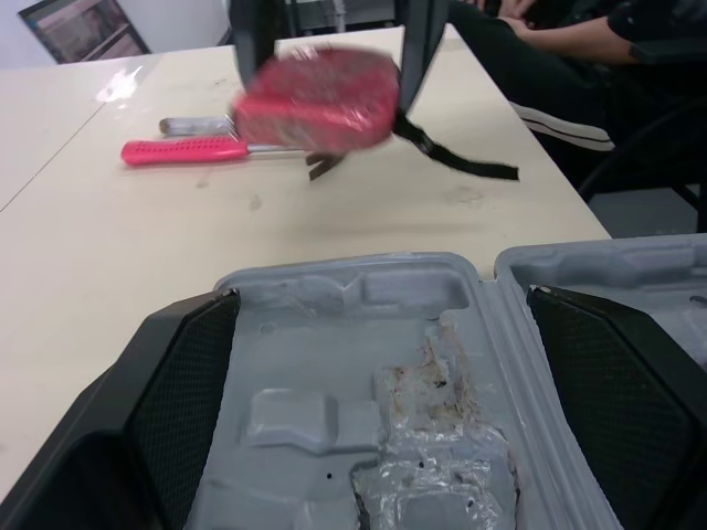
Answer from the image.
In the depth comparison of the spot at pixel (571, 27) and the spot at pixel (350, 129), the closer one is the spot at pixel (350, 129).
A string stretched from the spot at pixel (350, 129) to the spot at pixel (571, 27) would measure 916 mm.
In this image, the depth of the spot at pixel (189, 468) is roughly 72 mm.
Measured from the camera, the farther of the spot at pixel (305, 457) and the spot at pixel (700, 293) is the spot at pixel (700, 293).
